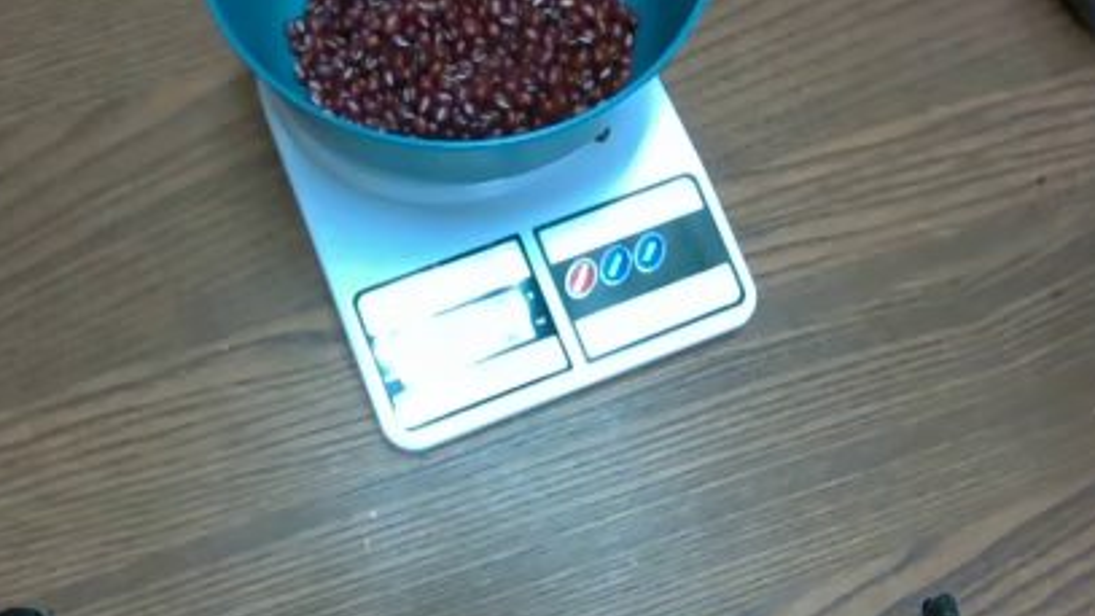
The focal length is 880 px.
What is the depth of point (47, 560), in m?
0.319
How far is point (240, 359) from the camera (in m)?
0.340
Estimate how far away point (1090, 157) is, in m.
0.372
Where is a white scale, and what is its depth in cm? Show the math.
Location: (520, 286)
Edge pixels: (327, 275), (690, 141)
Size in pixels = √((690 - 327)² + (275 - 141)²) = 387 px
Real size ≈ 15.1 cm
Distance = focal length × real size / size in pixels = 880 × 15.1 / 387 = 34.3 cm
